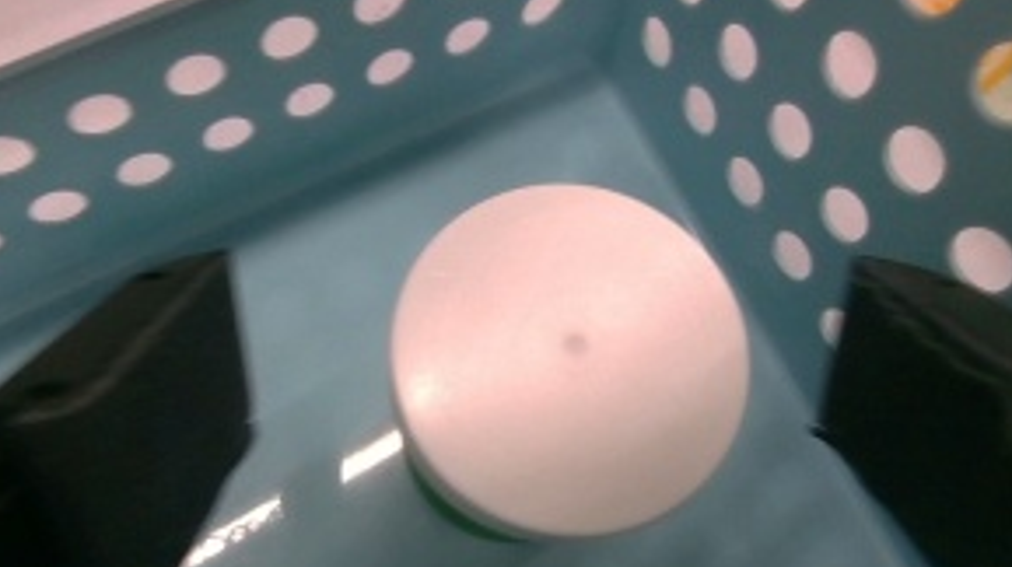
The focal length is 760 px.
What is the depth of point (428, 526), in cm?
13.3
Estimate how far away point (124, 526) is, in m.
0.069
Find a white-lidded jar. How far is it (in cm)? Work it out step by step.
Location: (569, 358)
Edge pixels: (390, 362), (747, 362)
Apparent size = 747 - 390 = 357 px
Physical size: about 3.9 cm
Depth = focal length * physical size / apparent size = 760 * 3.9 / 357 = 8.3 cm
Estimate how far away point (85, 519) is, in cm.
6.4
